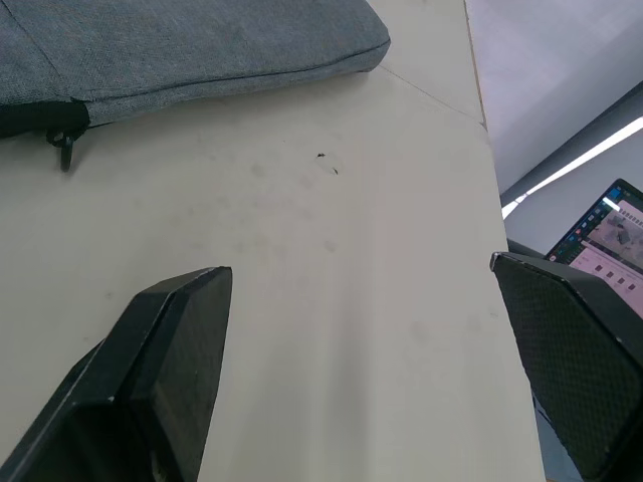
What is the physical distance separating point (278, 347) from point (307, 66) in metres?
0.15

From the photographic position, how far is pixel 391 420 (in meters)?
0.15

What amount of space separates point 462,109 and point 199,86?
9.25 inches

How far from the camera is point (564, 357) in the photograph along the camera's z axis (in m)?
0.07

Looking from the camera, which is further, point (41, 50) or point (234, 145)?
point (234, 145)

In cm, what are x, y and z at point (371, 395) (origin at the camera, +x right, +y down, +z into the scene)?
(2.0, 6.1, 15.5)

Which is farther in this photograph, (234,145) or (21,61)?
(234,145)

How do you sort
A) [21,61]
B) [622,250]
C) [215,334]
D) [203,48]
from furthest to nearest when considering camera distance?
[622,250] → [203,48] → [21,61] → [215,334]

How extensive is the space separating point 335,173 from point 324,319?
0.09 meters

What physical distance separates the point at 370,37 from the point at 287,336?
19.0 cm

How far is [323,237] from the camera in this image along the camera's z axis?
0.19 m

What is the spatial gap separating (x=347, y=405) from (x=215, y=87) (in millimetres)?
142

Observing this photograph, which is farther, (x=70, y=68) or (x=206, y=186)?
(x=206, y=186)

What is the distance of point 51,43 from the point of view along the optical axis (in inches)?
5.15

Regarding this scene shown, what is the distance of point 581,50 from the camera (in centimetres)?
88.4

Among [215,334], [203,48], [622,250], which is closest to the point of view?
[215,334]

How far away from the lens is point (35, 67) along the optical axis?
12.5cm

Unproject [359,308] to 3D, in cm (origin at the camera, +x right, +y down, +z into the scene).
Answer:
(1.7, 3.0, 17.5)

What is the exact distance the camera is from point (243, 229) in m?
0.17

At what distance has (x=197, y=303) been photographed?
0.08 metres

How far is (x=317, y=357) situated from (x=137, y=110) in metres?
0.12

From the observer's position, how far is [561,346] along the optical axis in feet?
0.24

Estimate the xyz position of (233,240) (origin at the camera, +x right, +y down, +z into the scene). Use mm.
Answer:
(-36, 0, 164)
